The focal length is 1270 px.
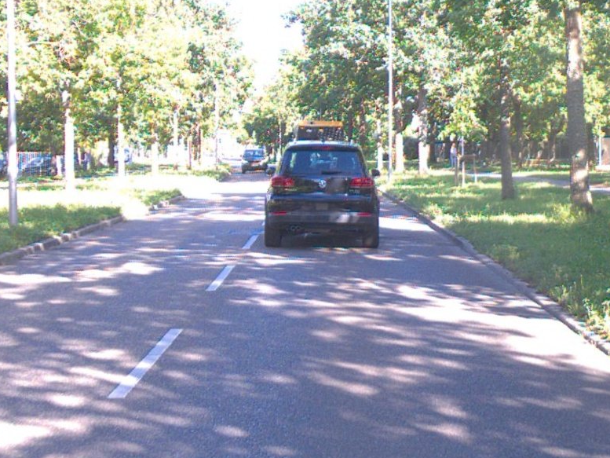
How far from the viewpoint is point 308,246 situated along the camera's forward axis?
65.9 ft

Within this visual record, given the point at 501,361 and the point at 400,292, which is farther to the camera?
the point at 400,292

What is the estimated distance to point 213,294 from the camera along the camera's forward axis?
13461 millimetres

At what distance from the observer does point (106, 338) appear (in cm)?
1056

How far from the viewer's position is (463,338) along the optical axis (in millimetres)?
10501

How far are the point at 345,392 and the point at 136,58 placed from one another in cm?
3084

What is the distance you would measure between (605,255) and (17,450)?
11145 millimetres

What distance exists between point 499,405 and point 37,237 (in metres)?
15.4

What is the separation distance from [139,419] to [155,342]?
2.94 meters

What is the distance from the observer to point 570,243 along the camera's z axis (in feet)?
61.1

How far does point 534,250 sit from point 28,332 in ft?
27.4

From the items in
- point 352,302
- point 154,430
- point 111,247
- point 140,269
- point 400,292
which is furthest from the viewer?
point 111,247

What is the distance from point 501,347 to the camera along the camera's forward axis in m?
9.99

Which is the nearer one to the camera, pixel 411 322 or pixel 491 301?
pixel 411 322

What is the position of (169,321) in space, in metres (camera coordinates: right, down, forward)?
(-1.20, 0.79, 11.52)

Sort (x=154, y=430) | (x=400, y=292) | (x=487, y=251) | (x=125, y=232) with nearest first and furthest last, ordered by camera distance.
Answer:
(x=154, y=430)
(x=400, y=292)
(x=487, y=251)
(x=125, y=232)

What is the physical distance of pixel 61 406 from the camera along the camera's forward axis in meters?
7.75

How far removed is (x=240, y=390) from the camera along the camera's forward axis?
27.1 feet

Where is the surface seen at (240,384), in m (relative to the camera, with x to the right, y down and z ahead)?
(-0.42, 0.97, 8.42)

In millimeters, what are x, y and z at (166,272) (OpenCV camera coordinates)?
(-1758, 529, 16305)

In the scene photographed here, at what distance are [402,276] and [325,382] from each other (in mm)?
7344

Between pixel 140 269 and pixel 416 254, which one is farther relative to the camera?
pixel 416 254

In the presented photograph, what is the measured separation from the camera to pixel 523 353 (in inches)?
384
